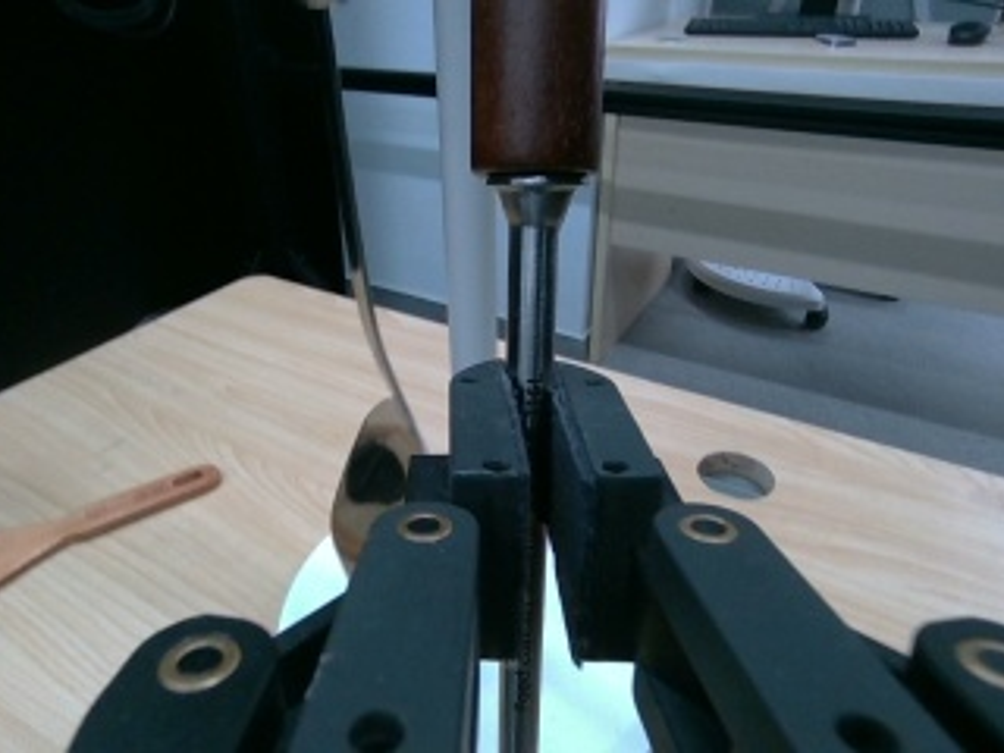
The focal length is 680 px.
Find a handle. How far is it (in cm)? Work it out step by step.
Position in the image: (538, 39)
Edges: (475, 87), (600, 87)
Size in the image = 600 - 475 = 125 px
True size ≈ 1.7 cm
Depth = focal length * true size / size in the image = 680 * 1.7 / 125 = 9.2 cm
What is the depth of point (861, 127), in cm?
91.3
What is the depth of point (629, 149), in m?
1.431
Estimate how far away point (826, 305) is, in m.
1.780
